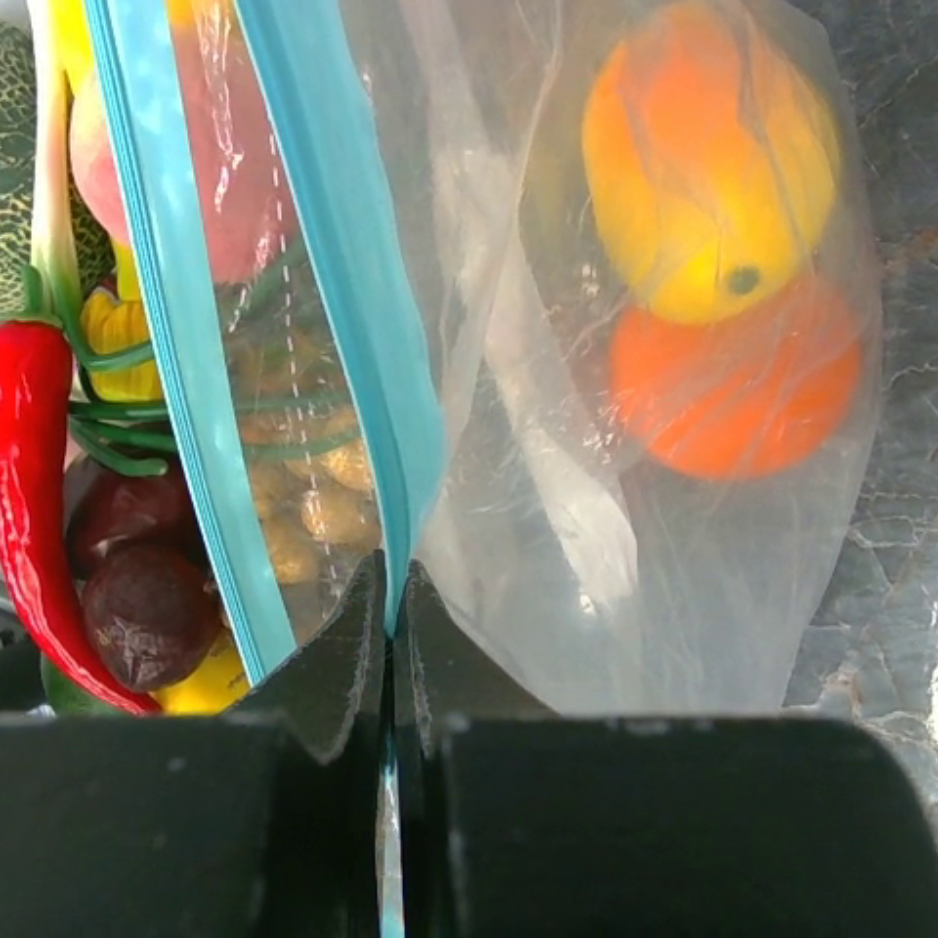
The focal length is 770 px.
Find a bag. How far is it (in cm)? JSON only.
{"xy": [552, 239], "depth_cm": 29.9}
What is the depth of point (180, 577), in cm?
27.4
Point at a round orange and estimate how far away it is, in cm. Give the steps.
Location: (733, 399)
Endpoints: (726, 321), (756, 476)
Size in the image = sqrt((756 - 726)^2 + (476 - 321)^2) = 158 px
Real size: about 6.3 cm
Distance from the camera = focal length * real size / size in the image = 770 * 6.3 / 158 = 30.7 cm
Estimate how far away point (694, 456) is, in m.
0.305
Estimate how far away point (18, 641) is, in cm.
69.9
